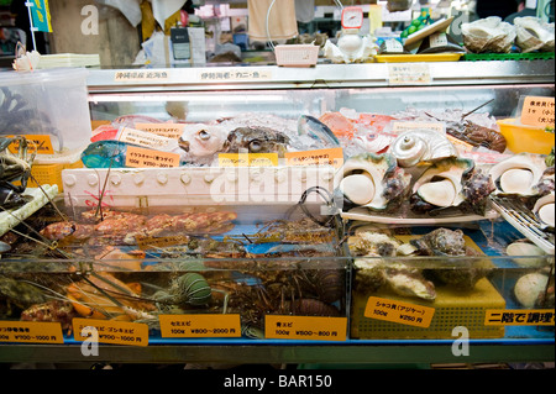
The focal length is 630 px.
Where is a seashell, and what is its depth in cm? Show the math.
Pixel: (373, 180)
Opposite edges: (336, 177), (409, 185)
Span in the image = √((409 - 336)² + (185 - 177)²) = 73 px
True span ≈ 16.4 cm
Depth = focal length · true span / span in the image = 630 · 16.4 / 73 = 141.5 cm
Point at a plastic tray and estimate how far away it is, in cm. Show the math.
Pixel: (418, 57)
Opposite edges: (376, 58), (462, 54)
Span in the image = √((462 - 376)² + (58 - 54)²) = 86 px
True span ≈ 25.4 cm
Depth = focal length · true span / span in the image = 630 · 25.4 / 86 = 186.1 cm
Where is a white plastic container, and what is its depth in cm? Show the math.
Pixel: (297, 54)
Opposite edges: (276, 56), (318, 54)
Span in the image = √((318 - 276)² + (56 - 54)²) = 42 px
True span ≈ 12.0 cm
Depth = focal length · true span / span in the image = 630 · 12.0 / 42 = 180.0 cm
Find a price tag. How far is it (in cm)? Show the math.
Pixel: (305, 327)
Opposite edges: (265, 326), (346, 329)
Span in the image = √((346 - 265)² + (329 - 326)²) = 81 px
True span ≈ 16.5 cm
Depth = focal length · true span / span in the image = 630 · 16.5 / 81 = 128.3 cm
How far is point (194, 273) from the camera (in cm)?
125.1
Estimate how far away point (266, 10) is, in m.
2.293
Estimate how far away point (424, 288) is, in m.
1.233
